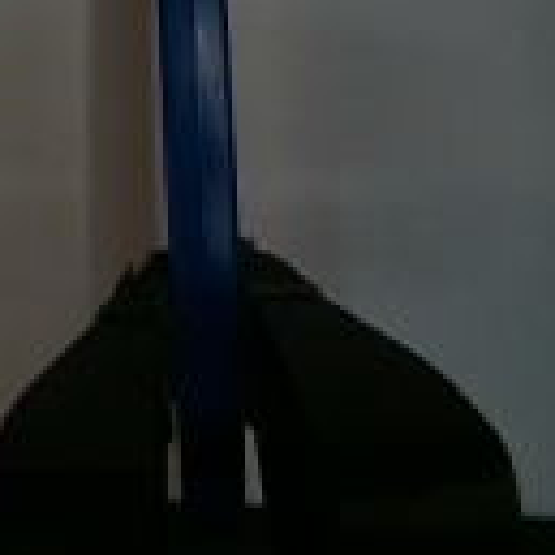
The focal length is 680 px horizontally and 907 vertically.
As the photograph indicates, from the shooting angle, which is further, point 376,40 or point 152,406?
point 376,40

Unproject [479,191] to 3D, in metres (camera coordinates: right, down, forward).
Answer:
(0.056, -0.019, 0.200)

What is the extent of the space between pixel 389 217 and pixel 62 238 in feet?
0.311

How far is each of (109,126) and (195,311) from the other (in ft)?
0.306

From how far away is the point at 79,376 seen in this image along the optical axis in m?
0.091

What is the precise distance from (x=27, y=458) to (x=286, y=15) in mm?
140

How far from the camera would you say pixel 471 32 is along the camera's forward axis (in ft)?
0.643

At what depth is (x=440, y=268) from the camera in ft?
0.661

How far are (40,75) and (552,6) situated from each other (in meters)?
0.146

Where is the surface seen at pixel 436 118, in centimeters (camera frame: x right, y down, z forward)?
(4.4, -3.4, 19.7)

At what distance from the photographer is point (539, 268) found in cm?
20.3

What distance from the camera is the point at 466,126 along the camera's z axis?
198 millimetres

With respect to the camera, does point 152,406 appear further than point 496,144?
No

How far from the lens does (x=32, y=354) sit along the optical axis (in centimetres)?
19.6

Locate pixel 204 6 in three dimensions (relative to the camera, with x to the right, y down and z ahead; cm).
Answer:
(-1.3, -3.5, 11.4)

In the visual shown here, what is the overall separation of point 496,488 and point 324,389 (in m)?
0.022

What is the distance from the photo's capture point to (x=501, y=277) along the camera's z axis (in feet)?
0.665

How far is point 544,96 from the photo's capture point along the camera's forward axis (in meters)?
0.199

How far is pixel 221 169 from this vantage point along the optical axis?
0.114 m

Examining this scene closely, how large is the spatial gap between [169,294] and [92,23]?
0.100m

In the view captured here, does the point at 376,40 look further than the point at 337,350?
Yes
